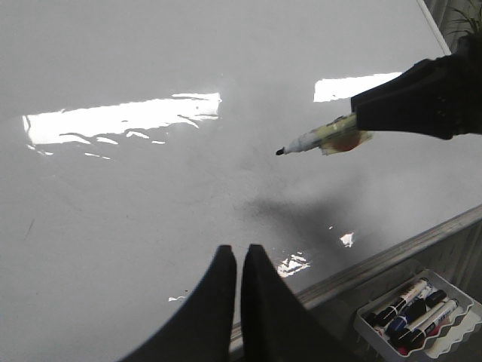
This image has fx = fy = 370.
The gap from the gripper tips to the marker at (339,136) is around 22.2 centimetres.
